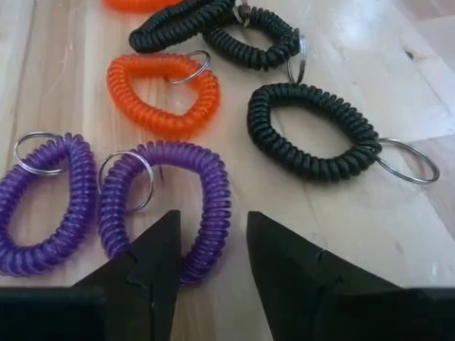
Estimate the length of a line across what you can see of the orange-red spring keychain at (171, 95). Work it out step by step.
True size ≈ 5.1 cm
Edge pixels: (113, 99), (219, 93)
Size in pixels = sqrt((219 - 113)^2 + (99 - 93)^2) = 106 px
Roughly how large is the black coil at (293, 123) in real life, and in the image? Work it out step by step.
True size ≈ 5.6 cm
Edge pixels: (250, 100), (371, 164)
Size in pixels = sqrt((371 - 250)^2 + (164 - 100)^2) = 137 px
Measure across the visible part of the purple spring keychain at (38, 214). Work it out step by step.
True size ≈ 6.1 cm
Edge pixels: (8, 275), (78, 134)
Size in pixels = sqrt((78 - 8)^2 + (275 - 134)^2) = 157 px
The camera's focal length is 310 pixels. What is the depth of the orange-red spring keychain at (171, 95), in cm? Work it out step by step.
Distance from the camera = focal length * true size / size in pixels = 310 * 5.1 / 106 = 14.9 cm
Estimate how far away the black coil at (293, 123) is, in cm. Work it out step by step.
Distance from the camera = focal length * true size / size in pixels = 310 * 5.6 / 137 = 12.7 cm
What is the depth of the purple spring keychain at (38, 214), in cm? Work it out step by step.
Distance from the camera = focal length * true size / size in pixels = 310 * 6.1 / 157 = 12.0 cm
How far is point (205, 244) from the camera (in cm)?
10.6
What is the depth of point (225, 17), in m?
0.165
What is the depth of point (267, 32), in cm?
16.6
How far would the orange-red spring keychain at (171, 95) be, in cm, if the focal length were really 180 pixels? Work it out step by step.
Distance from the camera = focal length * true size / size in pixels = 180 * 5.1 / 106 = 8.7 cm
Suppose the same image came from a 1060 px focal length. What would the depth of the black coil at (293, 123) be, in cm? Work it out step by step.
Distance from the camera = focal length * true size / size in pixels = 1060 * 5.6 / 137 = 43.3 cm
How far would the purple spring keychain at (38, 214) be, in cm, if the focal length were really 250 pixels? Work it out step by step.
Distance from the camera = focal length * true size / size in pixels = 250 * 6.1 / 157 = 9.7 cm
